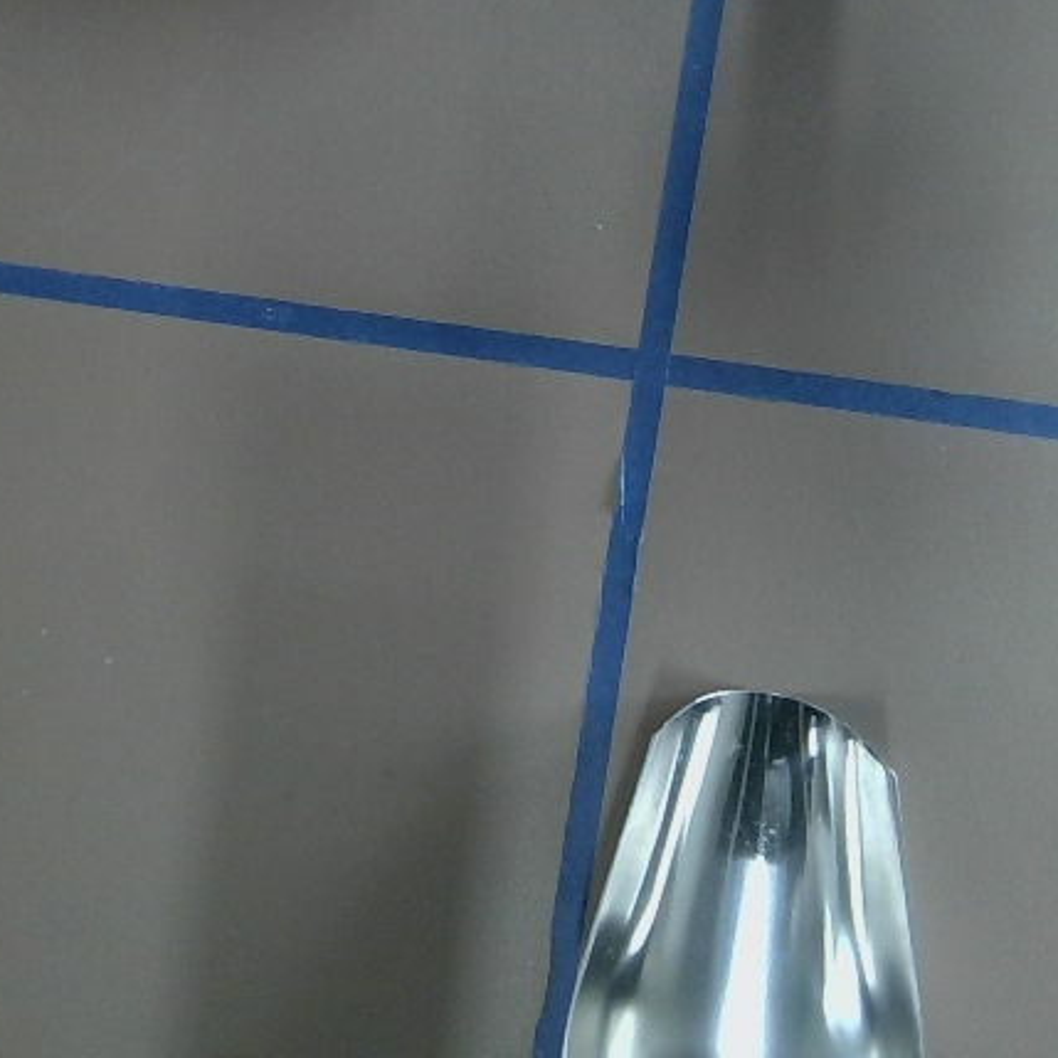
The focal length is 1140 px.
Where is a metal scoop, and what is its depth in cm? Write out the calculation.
Position in the image: (748, 935)
Endpoints: (610, 874), (901, 874)
Apparent size = 901 − 610 = 291 px
True size ≈ 8.4 cm
Depth = focal length × true size / apparent size = 1140 × 8.4 / 291 = 32.9 cm
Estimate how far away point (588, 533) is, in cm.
35.4
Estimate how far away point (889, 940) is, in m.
0.325
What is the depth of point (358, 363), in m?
0.361
